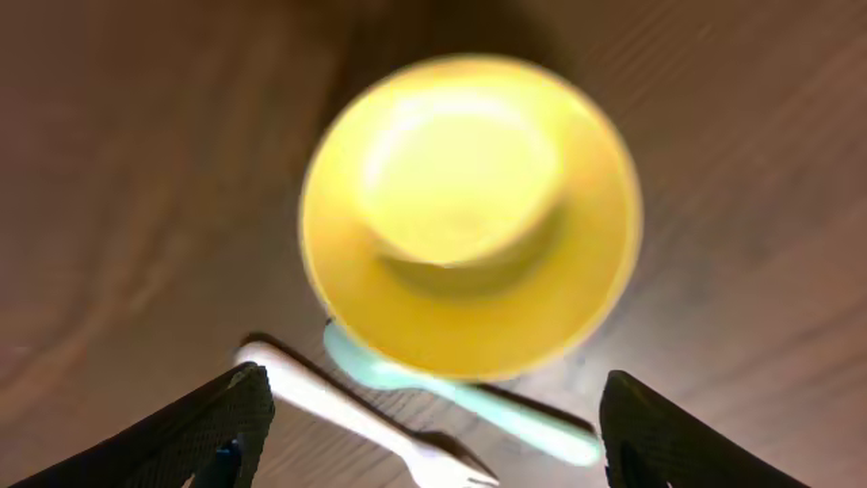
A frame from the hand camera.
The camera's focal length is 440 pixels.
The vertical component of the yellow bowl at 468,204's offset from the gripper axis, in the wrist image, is 0.006 m up.
